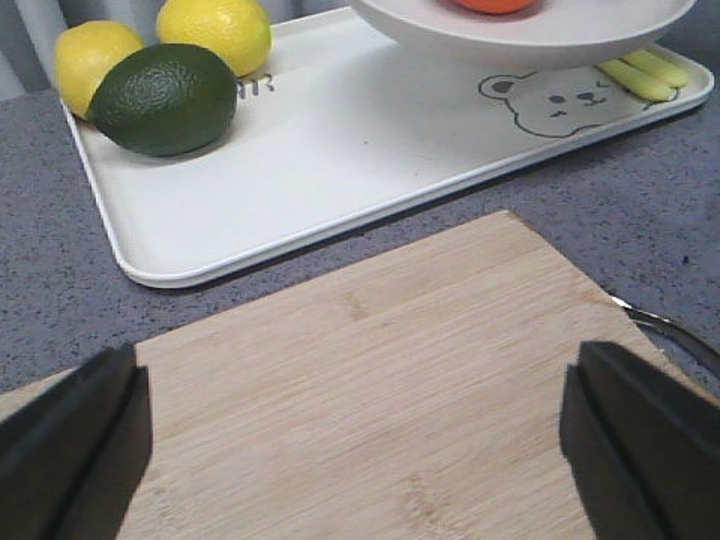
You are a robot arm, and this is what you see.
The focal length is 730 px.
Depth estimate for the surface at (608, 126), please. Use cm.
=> The depth is 42.6 cm.
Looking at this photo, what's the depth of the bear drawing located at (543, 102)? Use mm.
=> I'd say 468 mm.
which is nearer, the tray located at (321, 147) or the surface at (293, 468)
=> Going with the surface at (293, 468).
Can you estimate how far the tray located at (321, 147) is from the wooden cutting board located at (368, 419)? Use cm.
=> That's roughly 21.7 cm.
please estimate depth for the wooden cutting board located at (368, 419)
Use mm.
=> Around 275 mm.
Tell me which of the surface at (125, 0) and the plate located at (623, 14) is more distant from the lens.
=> The surface at (125, 0) lies farther out.
